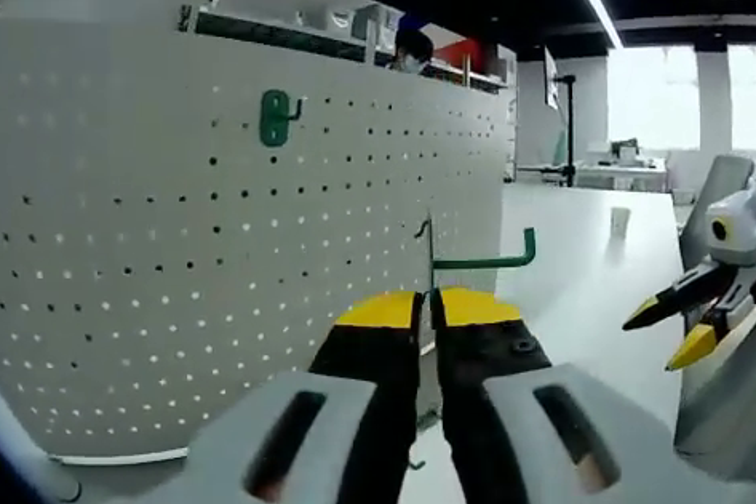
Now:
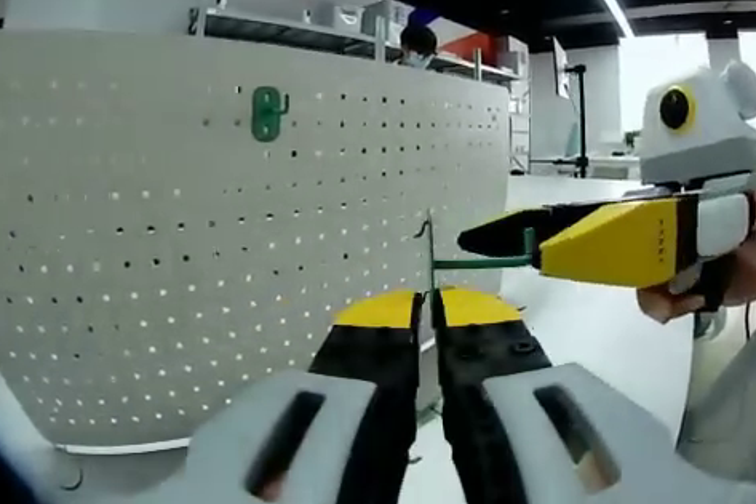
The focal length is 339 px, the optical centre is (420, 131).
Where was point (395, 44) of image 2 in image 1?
[386, 48]
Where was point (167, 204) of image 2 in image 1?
[168, 209]
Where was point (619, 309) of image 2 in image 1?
[610, 316]
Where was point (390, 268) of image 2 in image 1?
[390, 275]
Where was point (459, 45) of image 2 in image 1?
[448, 52]
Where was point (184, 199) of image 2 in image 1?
[186, 204]
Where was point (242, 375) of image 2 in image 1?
[243, 382]
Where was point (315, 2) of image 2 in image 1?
[307, 3]
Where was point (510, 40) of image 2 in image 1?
[499, 48]
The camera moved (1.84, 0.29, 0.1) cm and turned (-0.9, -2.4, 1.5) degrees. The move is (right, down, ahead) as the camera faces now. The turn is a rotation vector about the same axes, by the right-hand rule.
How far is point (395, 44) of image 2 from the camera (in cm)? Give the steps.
Same point in image 1: (386, 48)
Lens distortion: small
With the camera's turn undone = (386, 48) rotated by (0.9, 2.4, -1.5) degrees = (398, 43)
Parallax in x = 398 - 395 = 3 px, too small to triangulate
Estimated depth: about 287.6 cm
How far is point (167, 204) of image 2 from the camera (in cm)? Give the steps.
Same point in image 1: (168, 209)
Lens distortion: too large to triangulate
Estimated depth: about 19.2 cm
